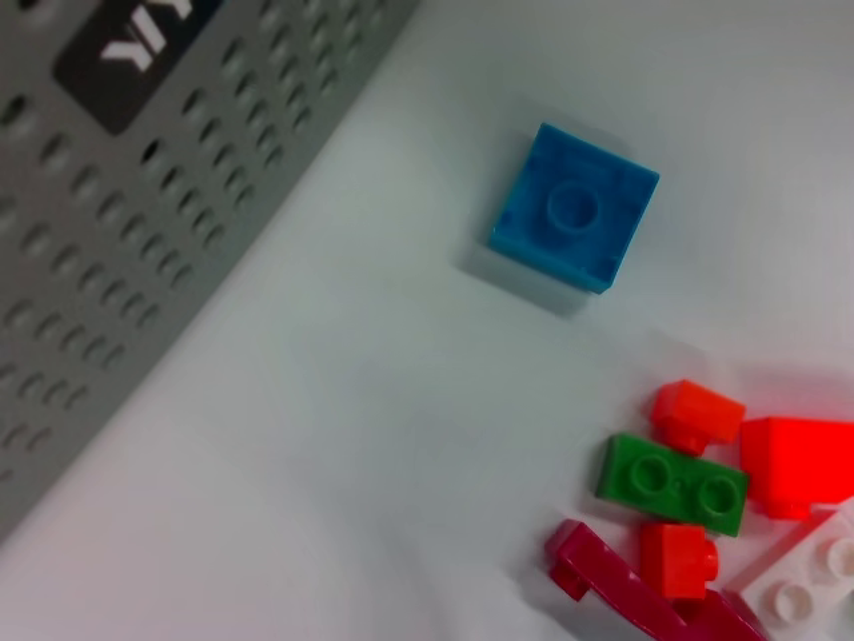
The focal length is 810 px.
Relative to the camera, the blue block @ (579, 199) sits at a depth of 200 millimetres.
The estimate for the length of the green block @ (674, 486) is 32 millimetres.
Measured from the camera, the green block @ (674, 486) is 188 millimetres away.
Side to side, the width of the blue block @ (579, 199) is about 31 millimetres.
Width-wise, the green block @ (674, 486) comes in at 15 millimetres.
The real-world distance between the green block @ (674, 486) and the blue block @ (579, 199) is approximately 72 millimetres.
